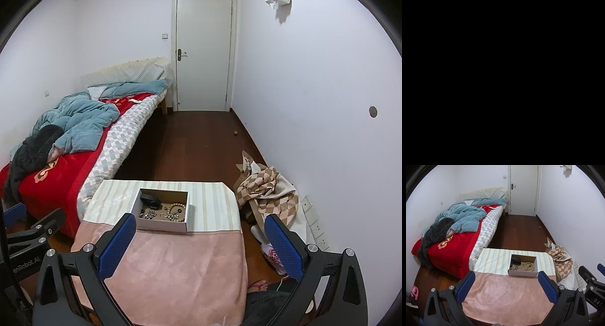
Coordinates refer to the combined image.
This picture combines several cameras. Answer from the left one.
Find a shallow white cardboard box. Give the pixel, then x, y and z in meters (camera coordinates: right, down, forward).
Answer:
[164,227], at (-0.108, 0.177, 0.450)

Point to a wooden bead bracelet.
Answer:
(177, 208)

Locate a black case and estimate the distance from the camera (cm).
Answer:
(150, 200), 50.5 cm

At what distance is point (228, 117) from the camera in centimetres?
229.0

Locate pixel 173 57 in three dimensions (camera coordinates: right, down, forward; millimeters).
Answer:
(-387, -1644, 1782)

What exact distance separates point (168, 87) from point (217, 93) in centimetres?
76.6

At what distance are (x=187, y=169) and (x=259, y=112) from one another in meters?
0.90

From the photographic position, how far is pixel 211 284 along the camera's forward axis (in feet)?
1.13

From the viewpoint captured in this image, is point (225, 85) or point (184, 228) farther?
point (225, 85)

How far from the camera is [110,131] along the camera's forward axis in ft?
2.90

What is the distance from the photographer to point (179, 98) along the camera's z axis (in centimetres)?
227.3

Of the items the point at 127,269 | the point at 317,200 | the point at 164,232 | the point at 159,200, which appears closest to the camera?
the point at 127,269

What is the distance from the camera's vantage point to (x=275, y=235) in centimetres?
9.0

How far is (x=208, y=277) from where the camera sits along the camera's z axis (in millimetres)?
361

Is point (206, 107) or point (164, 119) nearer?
point (164, 119)

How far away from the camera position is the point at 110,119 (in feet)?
3.02

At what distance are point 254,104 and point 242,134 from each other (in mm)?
474

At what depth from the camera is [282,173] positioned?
3.449 feet

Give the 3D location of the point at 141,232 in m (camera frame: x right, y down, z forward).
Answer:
(-0.195, 0.206, 0.458)

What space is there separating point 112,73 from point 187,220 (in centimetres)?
246.2
